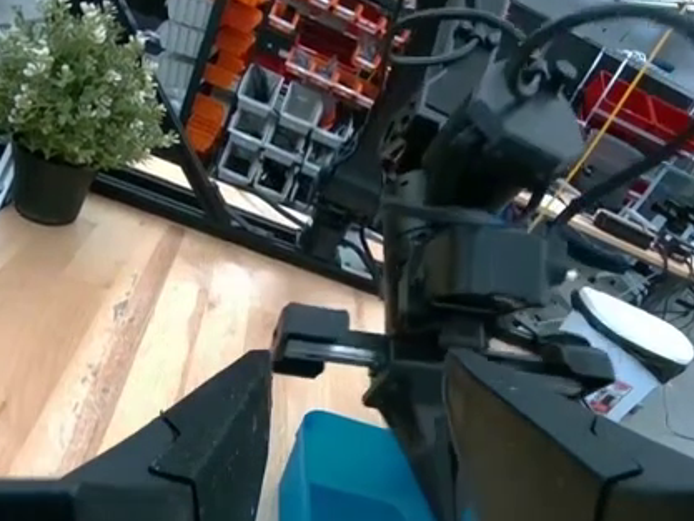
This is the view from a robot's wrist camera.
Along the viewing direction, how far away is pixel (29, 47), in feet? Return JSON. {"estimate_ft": 1.4}
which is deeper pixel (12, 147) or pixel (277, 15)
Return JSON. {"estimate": "pixel (277, 15)"}
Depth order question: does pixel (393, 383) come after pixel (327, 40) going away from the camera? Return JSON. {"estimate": false}
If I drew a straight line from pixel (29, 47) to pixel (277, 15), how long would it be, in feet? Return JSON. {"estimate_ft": 6.4}
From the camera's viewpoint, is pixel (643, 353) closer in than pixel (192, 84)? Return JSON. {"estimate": true}
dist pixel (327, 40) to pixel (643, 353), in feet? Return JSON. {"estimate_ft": 5.6}
